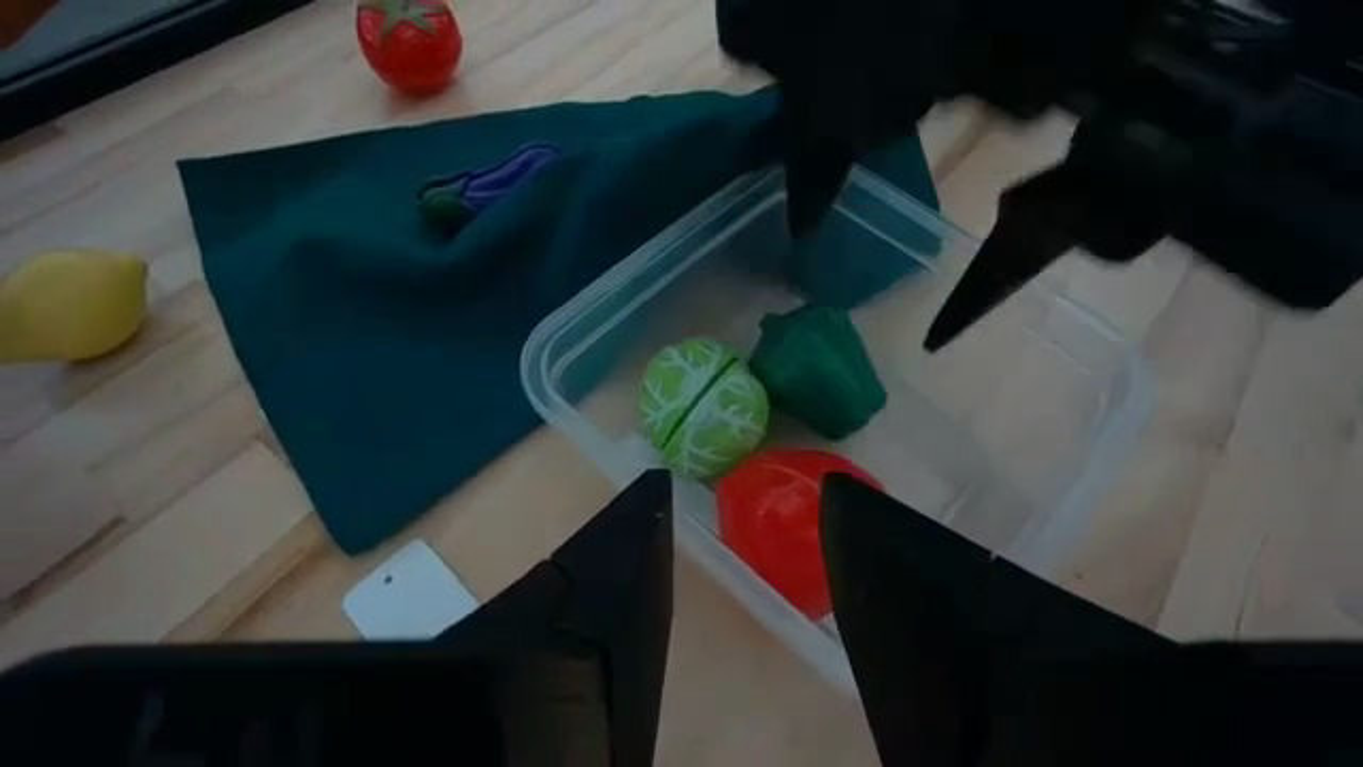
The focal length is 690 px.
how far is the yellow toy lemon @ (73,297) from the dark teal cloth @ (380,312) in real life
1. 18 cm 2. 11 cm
2
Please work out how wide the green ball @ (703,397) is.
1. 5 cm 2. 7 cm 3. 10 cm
1
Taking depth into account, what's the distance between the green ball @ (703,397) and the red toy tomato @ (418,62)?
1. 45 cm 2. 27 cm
2
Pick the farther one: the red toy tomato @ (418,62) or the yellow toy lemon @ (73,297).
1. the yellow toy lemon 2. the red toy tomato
2
